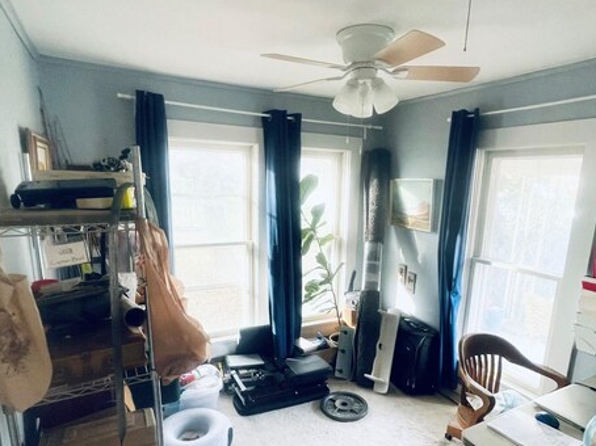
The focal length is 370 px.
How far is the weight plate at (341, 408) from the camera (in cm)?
280.9
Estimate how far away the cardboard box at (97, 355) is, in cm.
114.9
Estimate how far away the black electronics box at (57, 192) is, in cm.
109.1
